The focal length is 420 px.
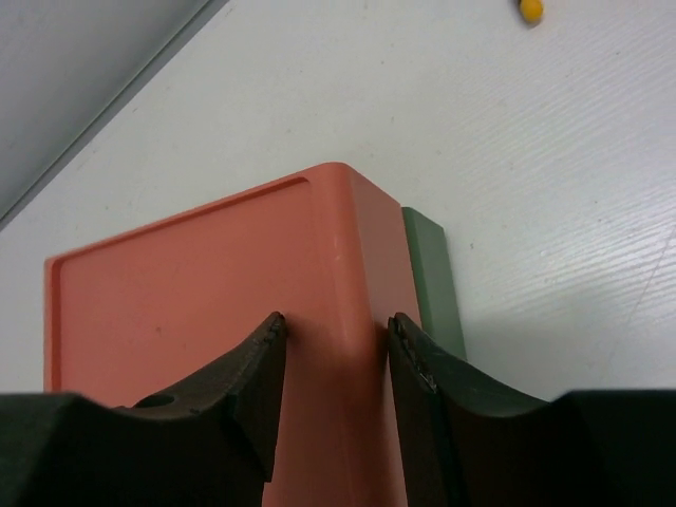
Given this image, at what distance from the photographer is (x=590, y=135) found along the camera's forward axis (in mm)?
235

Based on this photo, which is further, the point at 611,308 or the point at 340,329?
the point at 611,308

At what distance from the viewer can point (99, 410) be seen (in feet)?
0.129

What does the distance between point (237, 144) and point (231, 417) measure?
1.105ft

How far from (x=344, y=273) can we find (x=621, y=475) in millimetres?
107

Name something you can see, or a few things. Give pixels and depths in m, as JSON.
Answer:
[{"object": "green box", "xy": [429, 276], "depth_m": 0.206}]

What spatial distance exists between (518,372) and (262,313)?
0.167m

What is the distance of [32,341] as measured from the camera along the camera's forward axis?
518 mm

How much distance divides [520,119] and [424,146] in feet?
0.204

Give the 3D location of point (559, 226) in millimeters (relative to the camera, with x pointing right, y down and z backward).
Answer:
(125, -17, -239)

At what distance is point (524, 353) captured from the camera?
0.792ft

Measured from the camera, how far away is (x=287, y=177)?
0.152 metres

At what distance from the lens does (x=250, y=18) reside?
0.382 m

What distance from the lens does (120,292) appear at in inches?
7.59

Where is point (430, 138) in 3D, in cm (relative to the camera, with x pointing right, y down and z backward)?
(6.0, -8.0, -28.4)

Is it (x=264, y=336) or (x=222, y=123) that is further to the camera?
(x=222, y=123)

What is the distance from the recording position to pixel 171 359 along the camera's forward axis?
16.9 cm
